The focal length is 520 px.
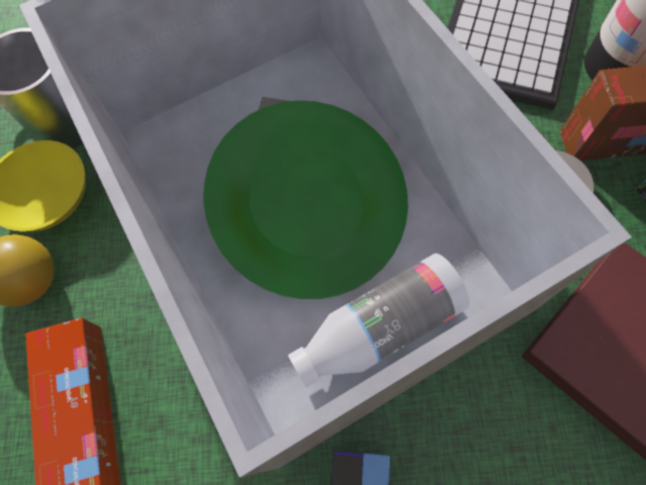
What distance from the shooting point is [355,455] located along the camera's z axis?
39.2 centimetres

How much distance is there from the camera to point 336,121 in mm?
504

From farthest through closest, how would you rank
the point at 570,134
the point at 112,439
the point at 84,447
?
the point at 570,134, the point at 112,439, the point at 84,447

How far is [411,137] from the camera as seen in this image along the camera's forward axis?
50.2 centimetres

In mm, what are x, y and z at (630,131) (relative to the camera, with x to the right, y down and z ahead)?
(280, -101, 475)

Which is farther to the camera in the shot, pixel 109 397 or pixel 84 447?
pixel 109 397

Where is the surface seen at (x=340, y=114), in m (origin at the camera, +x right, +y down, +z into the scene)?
(0.017, -0.123, 0.505)

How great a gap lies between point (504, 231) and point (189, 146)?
0.323 m

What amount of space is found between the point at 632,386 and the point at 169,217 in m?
0.431

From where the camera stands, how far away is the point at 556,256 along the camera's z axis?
1.228 feet

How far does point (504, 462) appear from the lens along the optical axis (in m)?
0.421

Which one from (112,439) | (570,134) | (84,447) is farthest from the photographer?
(570,134)

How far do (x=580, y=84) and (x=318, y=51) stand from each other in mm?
283

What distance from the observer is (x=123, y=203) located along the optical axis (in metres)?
0.332

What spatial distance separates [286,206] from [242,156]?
0.201 feet

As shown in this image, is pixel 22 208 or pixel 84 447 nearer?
pixel 84 447

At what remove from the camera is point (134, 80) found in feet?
1.656

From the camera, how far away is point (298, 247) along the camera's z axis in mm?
481

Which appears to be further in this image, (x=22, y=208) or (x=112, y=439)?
(x=22, y=208)

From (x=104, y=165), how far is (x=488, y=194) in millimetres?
287

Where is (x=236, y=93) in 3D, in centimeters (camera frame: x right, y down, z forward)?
(-9.3, -16.1, 56.5)

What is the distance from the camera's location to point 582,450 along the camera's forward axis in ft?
1.383

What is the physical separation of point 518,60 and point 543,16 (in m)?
0.068
